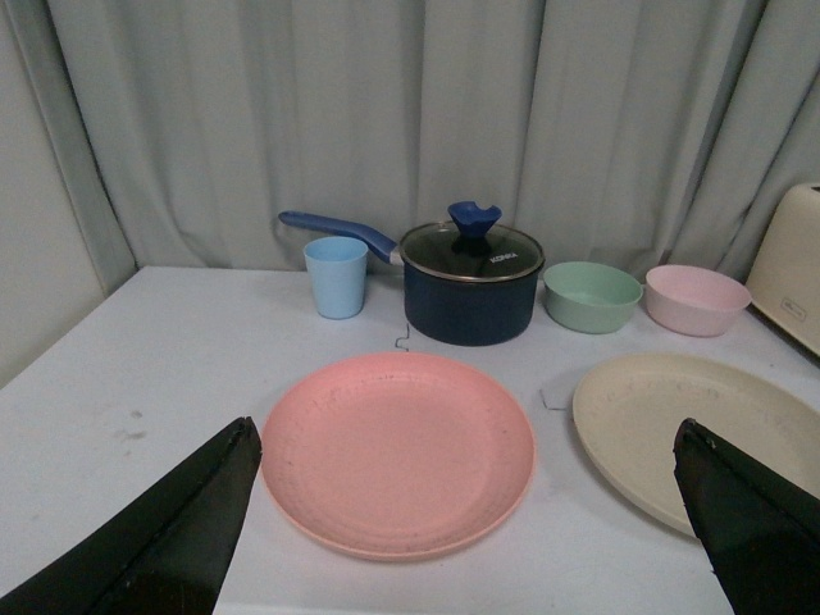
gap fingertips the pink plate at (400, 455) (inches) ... 14.0
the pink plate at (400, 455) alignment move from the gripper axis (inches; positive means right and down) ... [-0.6, 10.1]
